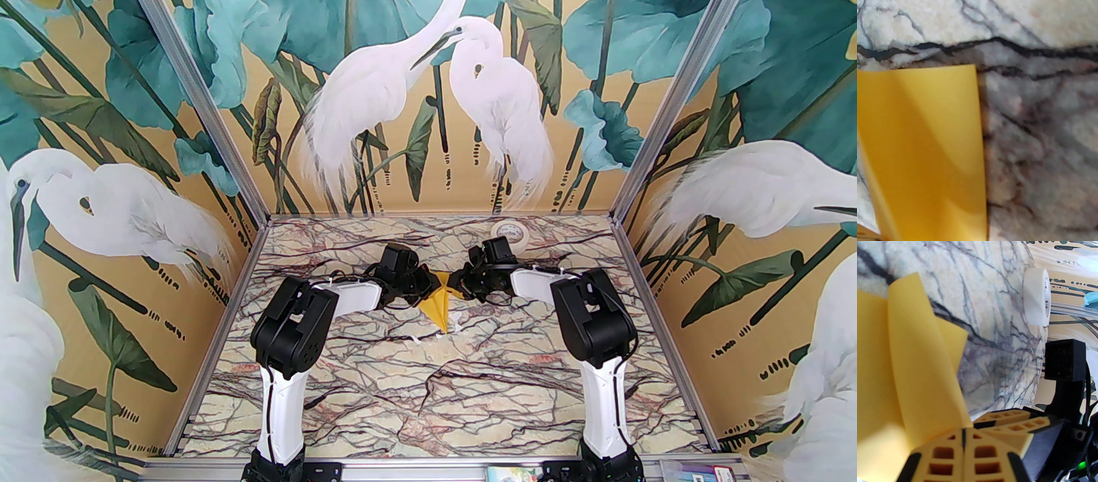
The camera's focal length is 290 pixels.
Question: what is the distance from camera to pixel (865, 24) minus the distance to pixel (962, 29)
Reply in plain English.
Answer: 47 mm behind.

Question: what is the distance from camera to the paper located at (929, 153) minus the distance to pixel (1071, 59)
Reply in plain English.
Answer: 47 mm behind.

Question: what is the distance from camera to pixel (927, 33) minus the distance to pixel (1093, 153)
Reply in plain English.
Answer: 38 mm behind.

